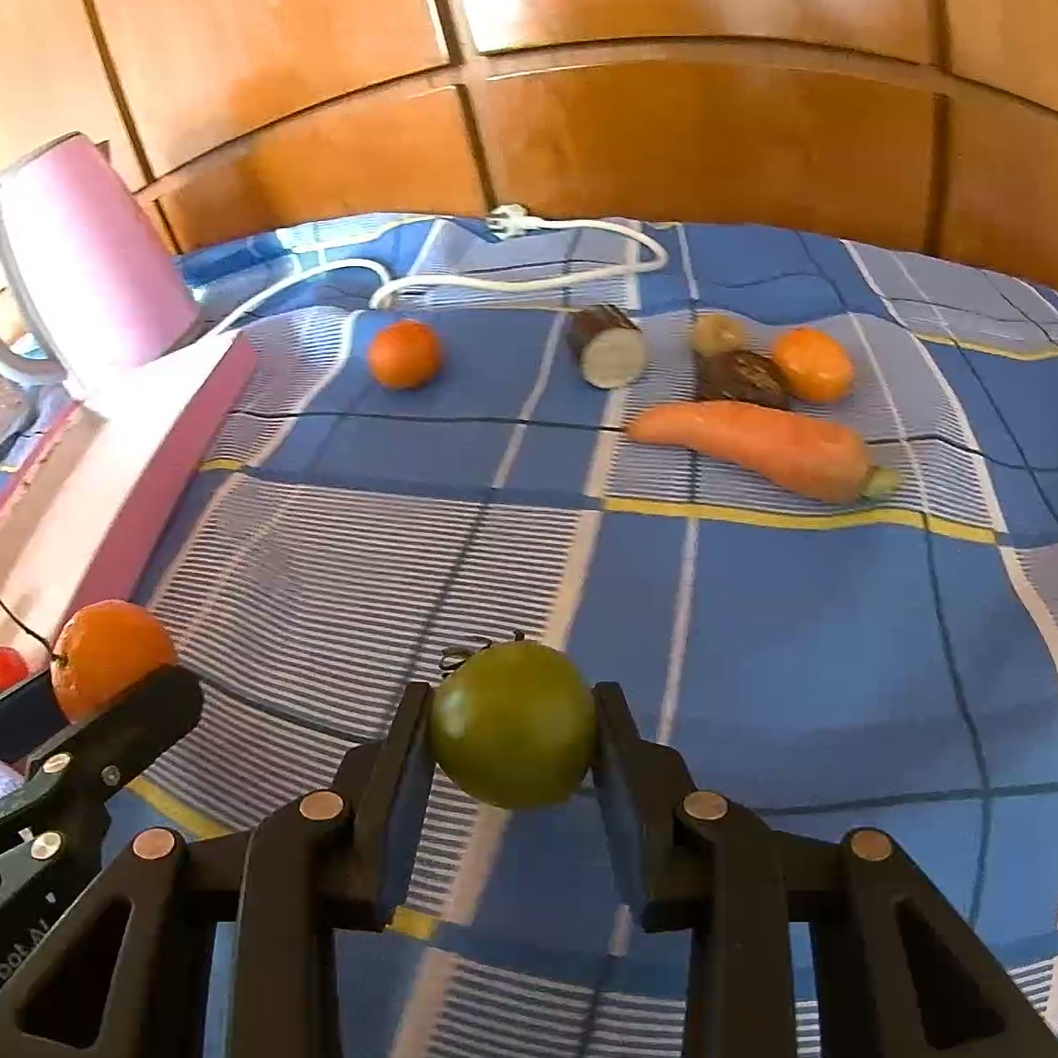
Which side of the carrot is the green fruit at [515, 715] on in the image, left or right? left
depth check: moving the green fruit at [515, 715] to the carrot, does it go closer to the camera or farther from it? farther
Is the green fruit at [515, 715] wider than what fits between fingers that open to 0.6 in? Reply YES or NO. YES
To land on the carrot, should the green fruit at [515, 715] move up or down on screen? up
